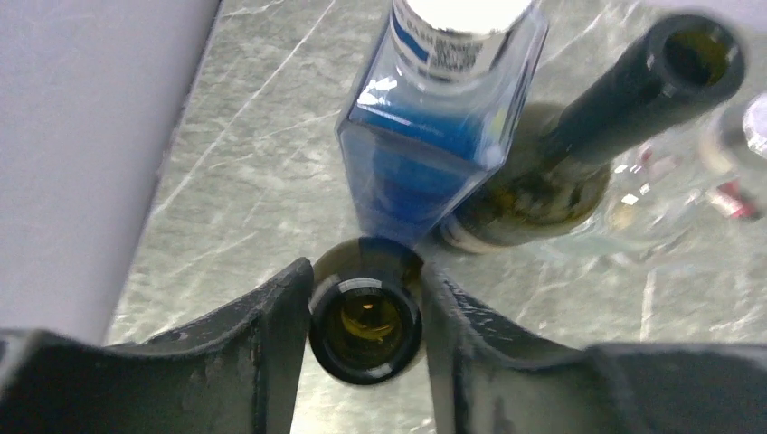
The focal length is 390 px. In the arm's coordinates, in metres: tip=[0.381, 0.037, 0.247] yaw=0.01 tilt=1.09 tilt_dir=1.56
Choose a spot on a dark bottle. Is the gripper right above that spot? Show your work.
Dark bottle: at (677, 72)
Where the gripper would land: (367, 286)
Offset right in the image ≈ 0.090 m
Offset up in the image ≈ 0.051 m
Image right, in the arm's axes = (cos(yaw), sin(yaw)) = (cos(0.01), sin(0.01)) = (1.000, 0.010)
Image up, in the arm's axes = (-sin(yaw), cos(yaw)) = (-0.010, 1.000)
Move = offset right × image right + offset up × image up = 0.090 × (1.000, 0.010) + 0.051 × (-0.010, 1.000) = (0.089, 0.052) m
Target = tip + move = (0.381, 0.037) + (0.089, 0.052) = (0.470, 0.089) m
Length of the move = √(0.089² + 0.052²) = 0.103 m
Lined up (within 0.02 m)? 0.103 ≥ 0.02, so no
